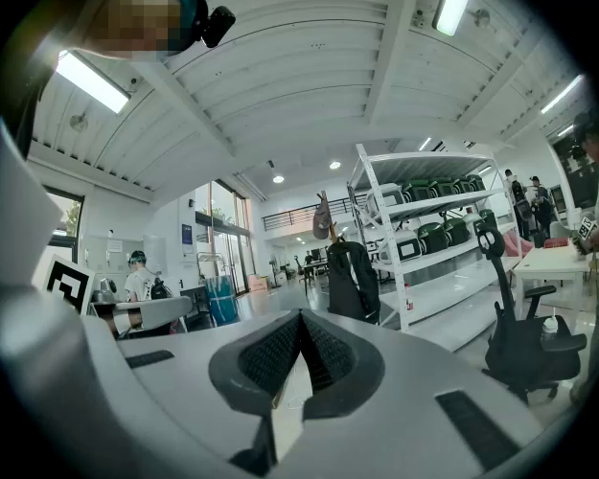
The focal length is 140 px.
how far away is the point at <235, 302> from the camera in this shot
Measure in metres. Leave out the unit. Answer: 2.84
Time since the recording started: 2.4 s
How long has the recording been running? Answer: 2.4 s
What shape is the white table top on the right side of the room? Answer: The table top is rectangular.
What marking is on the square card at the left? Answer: A black and white square marker pattern
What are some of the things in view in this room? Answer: Shelves, chairs, a table, people, windows and ceiling lights
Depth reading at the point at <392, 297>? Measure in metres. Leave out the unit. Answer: 1.25
